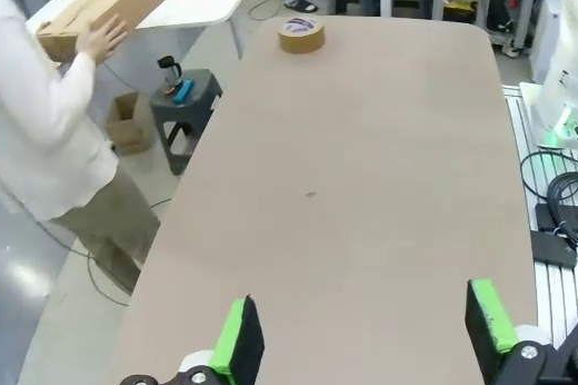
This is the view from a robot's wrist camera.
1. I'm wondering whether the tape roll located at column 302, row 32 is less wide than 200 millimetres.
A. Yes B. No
A. Yes
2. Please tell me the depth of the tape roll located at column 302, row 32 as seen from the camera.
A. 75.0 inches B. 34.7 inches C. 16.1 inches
B. 34.7 inches
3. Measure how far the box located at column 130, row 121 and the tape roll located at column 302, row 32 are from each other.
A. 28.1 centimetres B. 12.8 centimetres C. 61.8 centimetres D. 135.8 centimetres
D. 135.8 centimetres
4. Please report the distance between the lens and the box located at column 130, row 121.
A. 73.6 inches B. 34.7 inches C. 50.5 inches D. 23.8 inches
A. 73.6 inches
